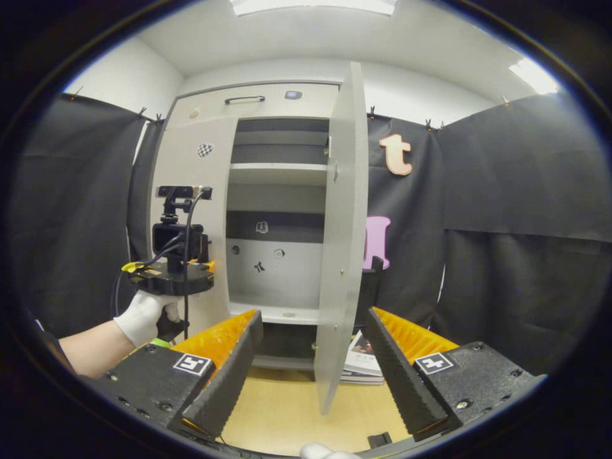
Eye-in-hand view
I'm trying to figure out if the point at column 448, row 186 or the point at column 241, row 281 is closer to the camera. Which? the point at column 241, row 281
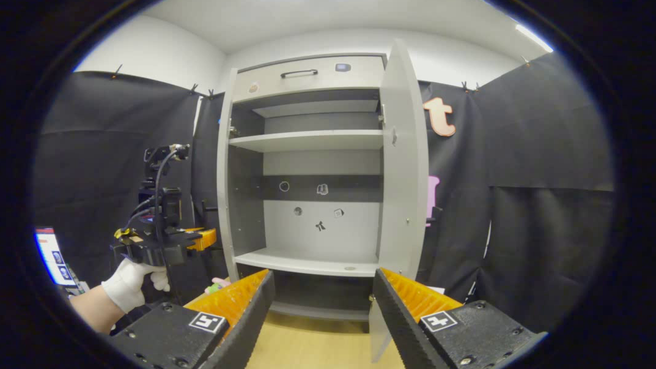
I'm trying to figure out if the point at column 196, row 212 or the point at column 354, row 332 is closer to the camera. Which? the point at column 354, row 332
